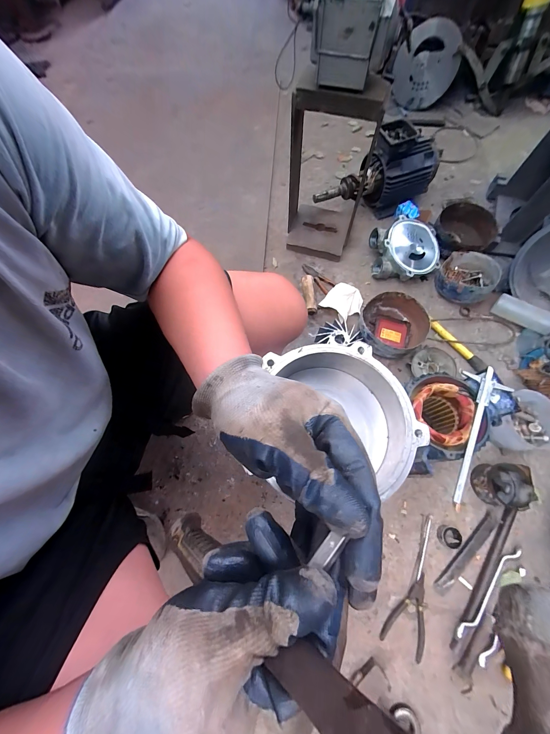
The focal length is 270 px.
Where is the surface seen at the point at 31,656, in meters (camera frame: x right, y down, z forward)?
(-0.247, 0.293, 0.274)

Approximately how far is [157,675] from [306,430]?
0.140m

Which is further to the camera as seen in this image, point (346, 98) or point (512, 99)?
point (512, 99)

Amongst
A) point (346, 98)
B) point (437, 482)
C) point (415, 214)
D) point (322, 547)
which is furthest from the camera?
point (415, 214)

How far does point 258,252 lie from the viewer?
1071 mm

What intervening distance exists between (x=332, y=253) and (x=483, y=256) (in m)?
0.483

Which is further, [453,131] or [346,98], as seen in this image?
[453,131]

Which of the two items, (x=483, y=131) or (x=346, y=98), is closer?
(x=346, y=98)

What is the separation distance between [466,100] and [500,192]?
53.0 cm

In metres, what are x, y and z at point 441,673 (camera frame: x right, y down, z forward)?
(0.357, 0.656, 0.579)

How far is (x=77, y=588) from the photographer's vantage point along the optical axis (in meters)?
0.331

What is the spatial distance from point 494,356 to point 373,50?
2.693 feet

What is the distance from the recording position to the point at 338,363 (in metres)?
0.373

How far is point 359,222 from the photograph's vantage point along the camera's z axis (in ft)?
3.376

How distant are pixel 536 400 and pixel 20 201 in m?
1.049

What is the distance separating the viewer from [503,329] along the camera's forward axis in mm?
882

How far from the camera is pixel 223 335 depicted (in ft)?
0.926

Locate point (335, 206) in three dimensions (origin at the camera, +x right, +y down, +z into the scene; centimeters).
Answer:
(23.3, -61.7, 103.7)

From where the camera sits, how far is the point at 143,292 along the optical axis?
0.322 m

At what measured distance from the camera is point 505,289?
2.938ft

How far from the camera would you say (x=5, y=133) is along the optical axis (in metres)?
0.159

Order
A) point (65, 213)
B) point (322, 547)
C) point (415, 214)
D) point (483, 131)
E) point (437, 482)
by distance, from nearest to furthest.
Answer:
point (322, 547) < point (65, 213) < point (437, 482) < point (415, 214) < point (483, 131)

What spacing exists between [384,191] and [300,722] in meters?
1.162
